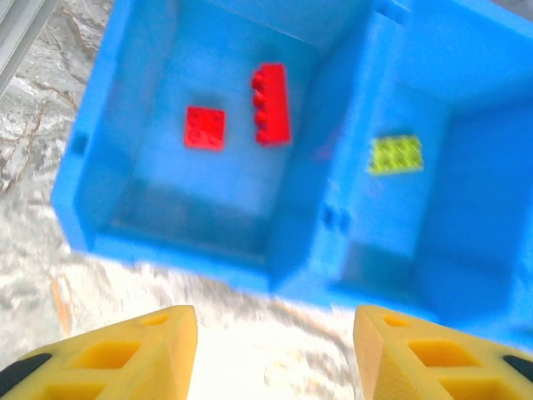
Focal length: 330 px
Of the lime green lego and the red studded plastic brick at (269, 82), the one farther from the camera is the lime green lego.
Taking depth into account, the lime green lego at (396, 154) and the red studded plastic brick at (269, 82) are 14.2 cm apart.
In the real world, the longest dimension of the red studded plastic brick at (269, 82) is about 6.6 cm.
